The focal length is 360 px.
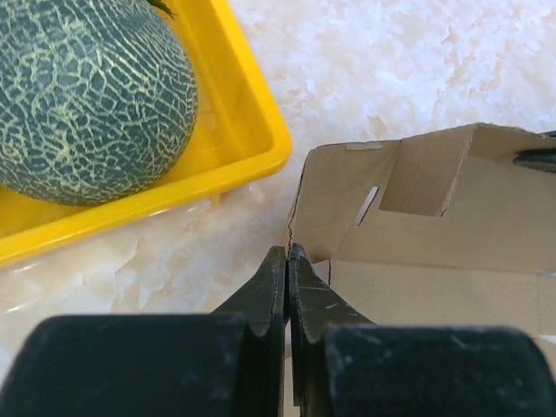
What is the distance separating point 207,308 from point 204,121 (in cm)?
13.6

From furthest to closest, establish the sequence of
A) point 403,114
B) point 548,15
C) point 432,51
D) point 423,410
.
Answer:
point 548,15 → point 432,51 → point 403,114 → point 423,410

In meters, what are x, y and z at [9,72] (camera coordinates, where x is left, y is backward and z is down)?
(0.099, -0.132, -0.051)

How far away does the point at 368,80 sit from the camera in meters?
0.311

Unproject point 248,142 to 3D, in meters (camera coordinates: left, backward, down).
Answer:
(0.021, -0.248, -0.046)

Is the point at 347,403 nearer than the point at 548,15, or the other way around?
the point at 347,403

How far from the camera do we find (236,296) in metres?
0.092

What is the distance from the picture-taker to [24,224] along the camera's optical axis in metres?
0.224

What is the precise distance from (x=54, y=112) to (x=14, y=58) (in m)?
0.022

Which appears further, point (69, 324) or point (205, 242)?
point (205, 242)

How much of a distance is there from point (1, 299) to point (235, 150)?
0.174 meters

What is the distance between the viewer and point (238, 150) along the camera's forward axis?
263mm

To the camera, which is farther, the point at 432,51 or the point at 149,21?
the point at 432,51

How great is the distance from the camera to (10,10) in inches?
5.15

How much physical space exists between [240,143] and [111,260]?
0.119 m

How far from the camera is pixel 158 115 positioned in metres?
0.163

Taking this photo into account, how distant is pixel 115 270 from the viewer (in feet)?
0.754

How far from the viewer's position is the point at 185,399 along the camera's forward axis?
3.0 cm

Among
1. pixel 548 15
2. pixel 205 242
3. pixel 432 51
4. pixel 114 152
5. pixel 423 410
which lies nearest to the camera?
pixel 423 410

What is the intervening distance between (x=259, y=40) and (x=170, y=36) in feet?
0.466

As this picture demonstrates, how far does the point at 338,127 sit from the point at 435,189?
15.5 cm

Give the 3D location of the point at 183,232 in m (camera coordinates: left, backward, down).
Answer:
(0.065, -0.245, 0.016)

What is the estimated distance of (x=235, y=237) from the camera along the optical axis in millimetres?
250
